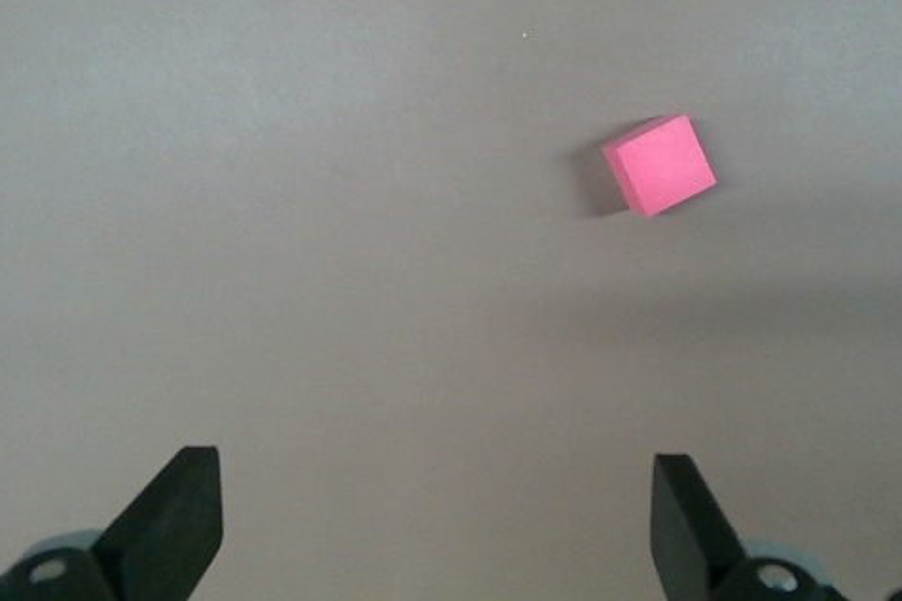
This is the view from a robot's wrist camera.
remaining stroke from fingertips to the pink cube at pixel 658,163	0.401 meters
the pink cube at pixel 658,163 offset from gripper (L/R)	Right 0.142 meters
